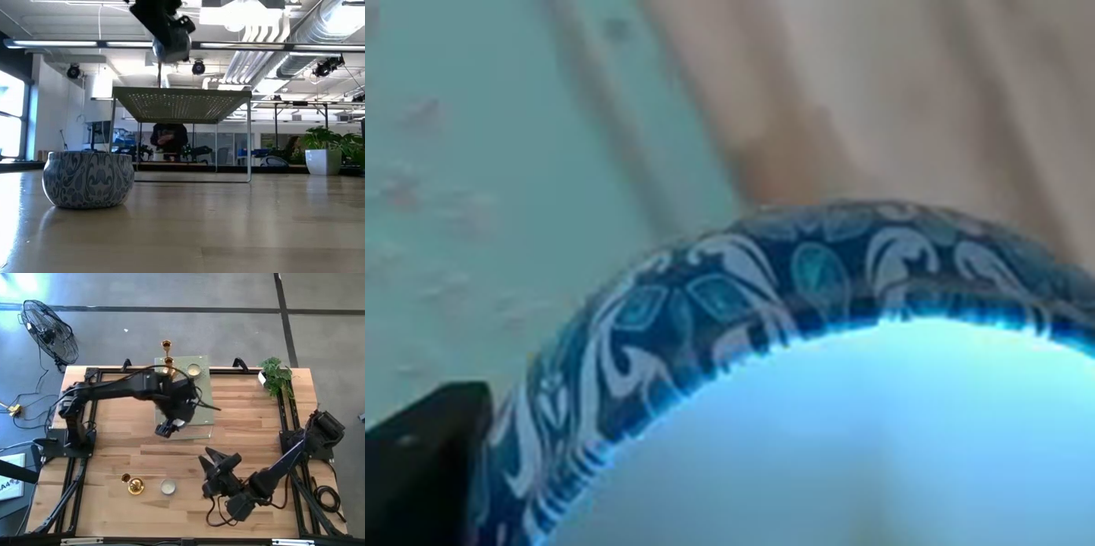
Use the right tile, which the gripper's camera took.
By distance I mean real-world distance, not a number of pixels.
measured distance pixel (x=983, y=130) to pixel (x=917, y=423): 23.8 centimetres
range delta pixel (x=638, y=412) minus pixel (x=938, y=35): -23.7 centimetres
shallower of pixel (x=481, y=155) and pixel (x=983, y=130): pixel (x=481, y=155)
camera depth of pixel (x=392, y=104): 16.5 centimetres
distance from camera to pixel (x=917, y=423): 8.1 centimetres
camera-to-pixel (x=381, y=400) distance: 16.6 centimetres
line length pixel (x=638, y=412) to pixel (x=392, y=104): 10.6 centimetres
